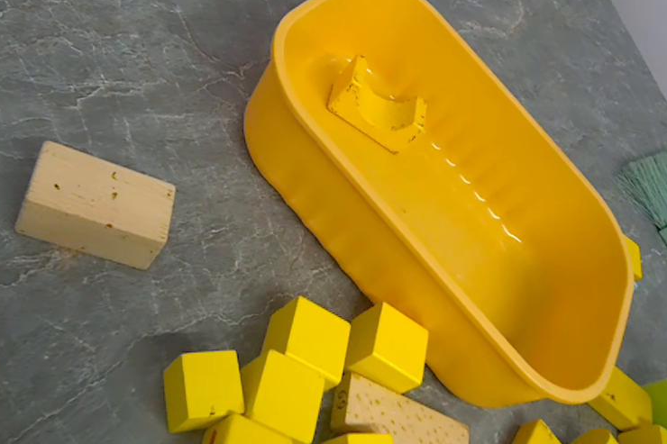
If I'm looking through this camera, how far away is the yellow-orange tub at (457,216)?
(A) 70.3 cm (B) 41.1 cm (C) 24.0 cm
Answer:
B
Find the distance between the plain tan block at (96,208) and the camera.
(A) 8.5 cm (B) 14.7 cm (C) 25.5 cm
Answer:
C
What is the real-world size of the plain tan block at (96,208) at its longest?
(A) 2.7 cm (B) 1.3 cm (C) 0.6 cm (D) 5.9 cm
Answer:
D
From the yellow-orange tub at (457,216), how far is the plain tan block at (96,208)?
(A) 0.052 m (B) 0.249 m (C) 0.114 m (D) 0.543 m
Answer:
B
